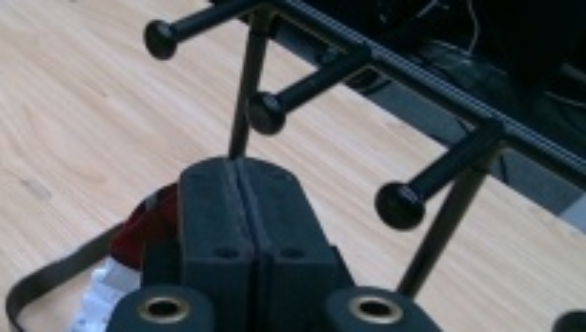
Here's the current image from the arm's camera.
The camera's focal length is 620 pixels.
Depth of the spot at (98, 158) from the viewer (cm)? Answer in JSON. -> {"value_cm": 41.1}
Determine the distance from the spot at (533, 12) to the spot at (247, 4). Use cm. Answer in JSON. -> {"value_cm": 159.6}
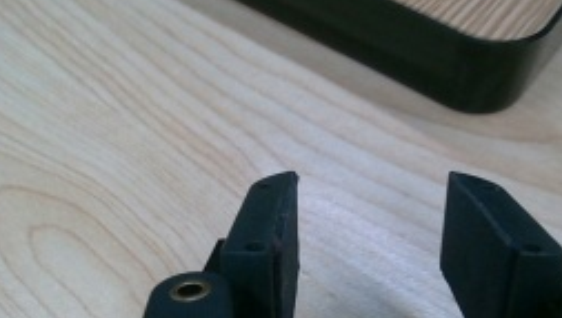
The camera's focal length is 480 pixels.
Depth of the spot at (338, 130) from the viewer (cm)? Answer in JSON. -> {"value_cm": 15.9}
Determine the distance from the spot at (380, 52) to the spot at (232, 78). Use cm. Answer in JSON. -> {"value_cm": 5.4}
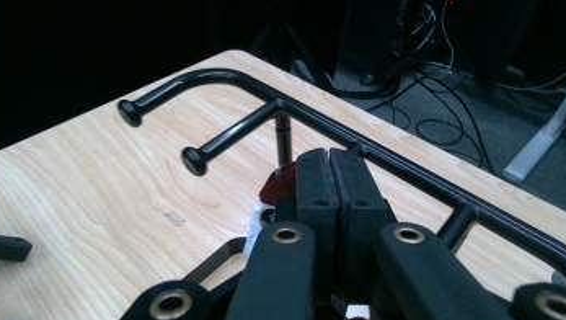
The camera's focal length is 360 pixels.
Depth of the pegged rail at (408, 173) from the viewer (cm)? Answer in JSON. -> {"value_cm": 12.9}
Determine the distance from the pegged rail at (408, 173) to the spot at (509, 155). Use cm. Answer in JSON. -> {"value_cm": 148.1}
